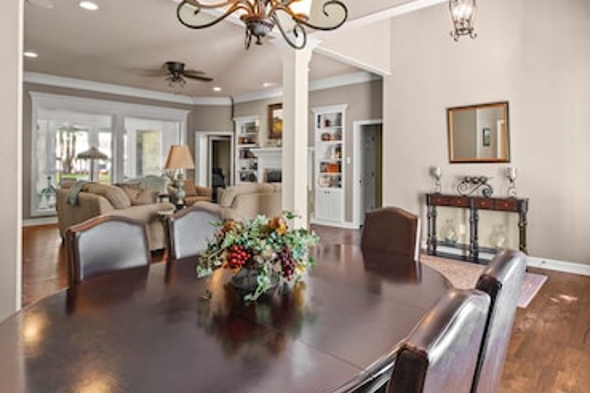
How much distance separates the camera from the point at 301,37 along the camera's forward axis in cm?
357

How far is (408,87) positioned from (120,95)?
6021 mm

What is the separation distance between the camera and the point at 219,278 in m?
1.74

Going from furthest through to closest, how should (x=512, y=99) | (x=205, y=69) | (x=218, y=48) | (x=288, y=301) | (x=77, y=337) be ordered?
(x=205, y=69), (x=218, y=48), (x=512, y=99), (x=288, y=301), (x=77, y=337)

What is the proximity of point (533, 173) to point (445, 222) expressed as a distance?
4.09 ft

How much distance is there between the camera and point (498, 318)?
3.45 ft

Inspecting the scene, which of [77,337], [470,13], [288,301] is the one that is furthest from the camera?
[470,13]

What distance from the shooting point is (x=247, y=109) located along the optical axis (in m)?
8.99

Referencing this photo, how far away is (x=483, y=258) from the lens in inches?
194

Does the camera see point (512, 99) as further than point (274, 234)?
Yes

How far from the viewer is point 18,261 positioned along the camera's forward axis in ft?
7.79

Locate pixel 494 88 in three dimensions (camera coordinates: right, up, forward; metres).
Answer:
(2.48, 1.35, 4.54)

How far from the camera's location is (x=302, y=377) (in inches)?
37.3

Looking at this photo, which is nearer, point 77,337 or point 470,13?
point 77,337

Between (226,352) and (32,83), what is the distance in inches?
314

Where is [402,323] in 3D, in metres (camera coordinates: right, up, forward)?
(0.34, -0.38, 1.24)

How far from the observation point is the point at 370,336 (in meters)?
1.16

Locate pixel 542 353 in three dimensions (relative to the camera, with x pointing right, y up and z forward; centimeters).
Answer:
(157, -97, 251)

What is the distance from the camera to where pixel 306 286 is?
1596mm

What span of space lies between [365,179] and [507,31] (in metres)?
3.35

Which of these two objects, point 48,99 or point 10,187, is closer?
point 10,187

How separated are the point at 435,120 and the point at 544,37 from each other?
1573mm

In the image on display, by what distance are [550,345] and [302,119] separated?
8.68 ft
